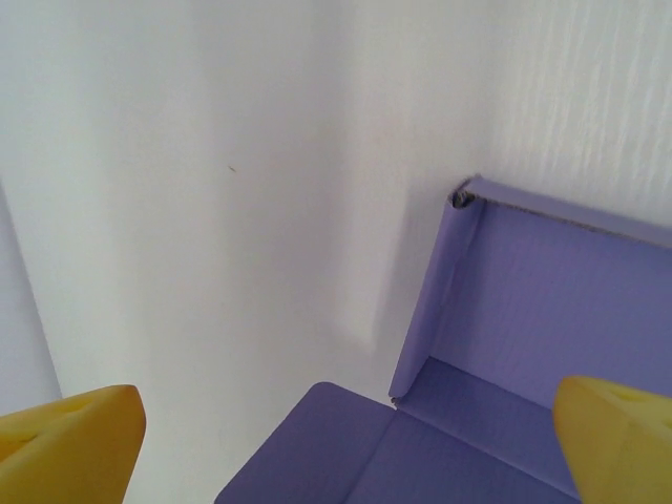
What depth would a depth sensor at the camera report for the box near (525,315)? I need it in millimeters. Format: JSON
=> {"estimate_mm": 191}
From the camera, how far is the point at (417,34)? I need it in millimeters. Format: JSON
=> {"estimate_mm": 181}
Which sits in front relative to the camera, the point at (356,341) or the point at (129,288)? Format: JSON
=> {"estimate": "point at (356,341)"}
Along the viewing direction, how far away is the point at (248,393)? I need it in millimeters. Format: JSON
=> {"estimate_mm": 303}
